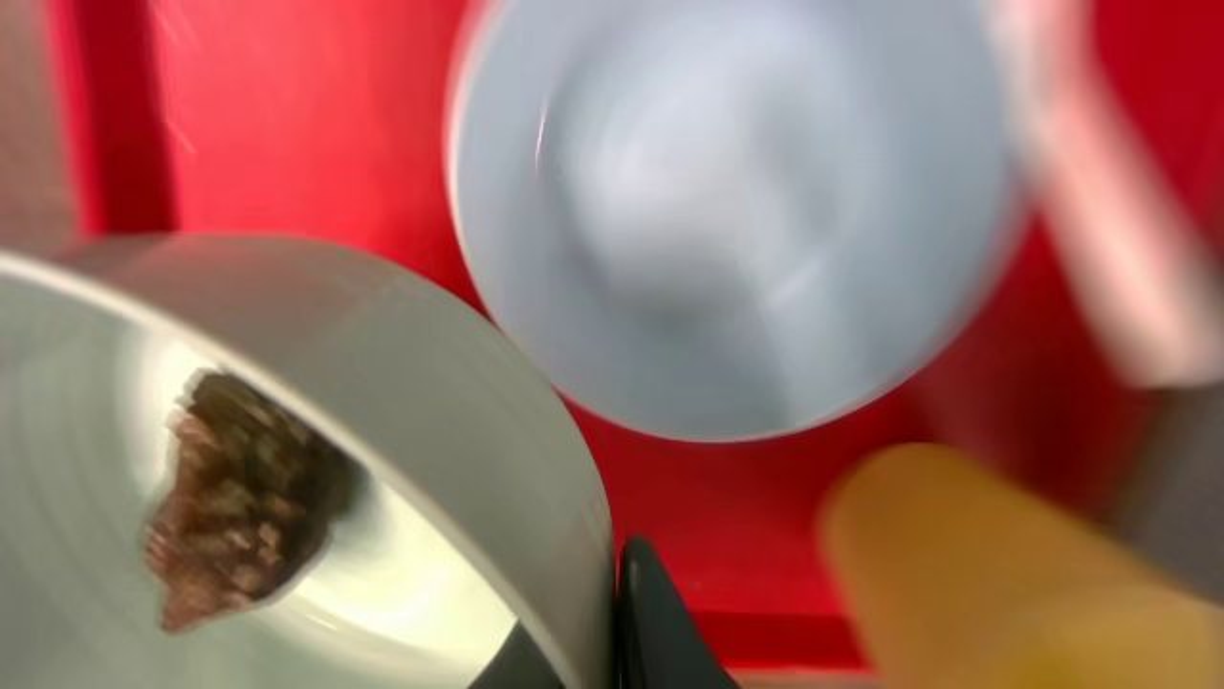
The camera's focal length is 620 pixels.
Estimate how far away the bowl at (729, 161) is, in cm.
17.6
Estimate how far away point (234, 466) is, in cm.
10.6
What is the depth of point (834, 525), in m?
0.20
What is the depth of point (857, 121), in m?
0.17
